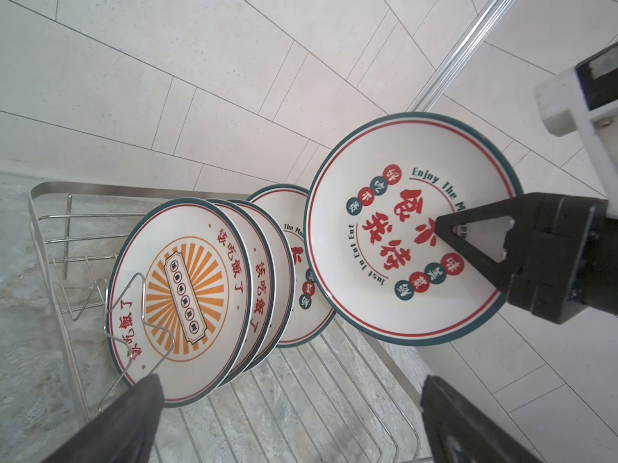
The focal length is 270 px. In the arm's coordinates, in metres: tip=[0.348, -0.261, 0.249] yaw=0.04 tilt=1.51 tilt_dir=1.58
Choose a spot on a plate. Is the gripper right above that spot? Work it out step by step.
Plate: pixel (414, 168)
Where the gripper would land: below the picture
Error right in the picture ≈ 0.098 m
Error up in the picture ≈ 0.193 m
Picture right, in the arm's axes = (cos(yaw), sin(yaw)) = (cos(0.04), sin(0.04)) = (0.999, 0.040)
Picture up, in the arm's axes = (-sin(yaw), cos(yaw)) = (-0.040, 0.999)
Move = error right × picture right + error up × picture up = 0.098 × (0.999, 0.040) + 0.193 × (-0.040, 0.999) = (0.090, 0.197) m
New position = tip + move = (0.348, -0.261) + (0.090, 0.197) = (0.438, -0.064) m
Length of the move = √(0.090² + 0.197²) = 0.217 m
Lined up (within 0.02 m)? 0.217 ≥ 0.02, so no
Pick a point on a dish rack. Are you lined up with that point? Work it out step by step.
Dish rack: pixel (327, 402)
Where the gripper would land: below the picture
Error right in the picture ≈ 0.204 m
Error up in the picture ≈ 0.168 m
Picture right, in the arm's axes = (cos(yaw), sin(yaw)) = (cos(0.04), sin(0.04)) = (0.999, 0.040)
Picture up, in the arm's axes = (-sin(yaw), cos(yaw)) = (-0.040, 0.999)
Move = error right × picture right + error up × picture up = 0.204 × (0.999, 0.040) + 0.168 × (-0.040, 0.999) = (0.197, 0.176) m
New position = tip + move = (0.348, -0.261) + (0.197, 0.176) = (0.545, -0.085) m
Length of the move = √(0.197² + 0.176²) = 0.264 m
Lined up (within 0.02 m)? 0.264 ≥ 0.02, so no
